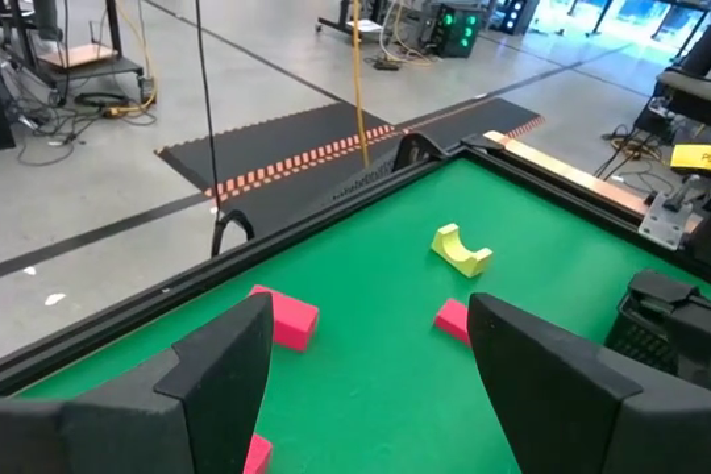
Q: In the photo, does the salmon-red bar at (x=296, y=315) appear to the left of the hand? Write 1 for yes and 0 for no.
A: 1
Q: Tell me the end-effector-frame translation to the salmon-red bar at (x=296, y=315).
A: left by 4.1 cm, down by 13.4 cm, forward by 23.4 cm
